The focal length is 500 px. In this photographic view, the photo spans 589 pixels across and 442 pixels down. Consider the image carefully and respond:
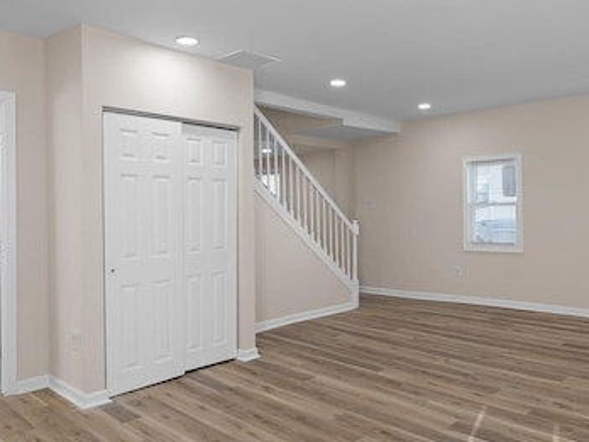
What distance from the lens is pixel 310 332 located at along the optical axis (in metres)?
5.58

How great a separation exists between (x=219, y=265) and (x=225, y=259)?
0.09 m

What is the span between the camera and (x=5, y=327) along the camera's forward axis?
3961 millimetres

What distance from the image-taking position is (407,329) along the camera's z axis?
561 cm

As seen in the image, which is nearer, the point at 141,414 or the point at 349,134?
the point at 141,414

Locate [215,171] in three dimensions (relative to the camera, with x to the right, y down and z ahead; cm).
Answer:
(-68, -45, 457)

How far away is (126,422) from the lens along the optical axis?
3407 millimetres

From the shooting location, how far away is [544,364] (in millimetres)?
4147

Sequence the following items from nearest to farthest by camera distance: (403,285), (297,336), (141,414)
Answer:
(141,414) → (297,336) → (403,285)

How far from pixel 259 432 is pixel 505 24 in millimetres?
3257

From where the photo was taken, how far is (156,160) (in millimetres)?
4145

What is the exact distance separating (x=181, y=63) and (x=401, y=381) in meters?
3.17

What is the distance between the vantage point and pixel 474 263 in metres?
6.82

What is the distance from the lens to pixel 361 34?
12.3 feet

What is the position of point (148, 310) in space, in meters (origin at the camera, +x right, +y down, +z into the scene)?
(-1.13, 0.71, 4.10)

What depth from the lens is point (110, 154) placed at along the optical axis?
388cm

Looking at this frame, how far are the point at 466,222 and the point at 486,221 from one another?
0.28m

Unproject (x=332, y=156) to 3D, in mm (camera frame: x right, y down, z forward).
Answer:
(705, -1134, 8682)

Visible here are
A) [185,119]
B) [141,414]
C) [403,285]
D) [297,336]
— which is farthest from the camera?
[403,285]

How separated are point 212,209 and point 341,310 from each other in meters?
2.78

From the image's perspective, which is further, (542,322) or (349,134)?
(349,134)

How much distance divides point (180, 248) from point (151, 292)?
0.43 meters
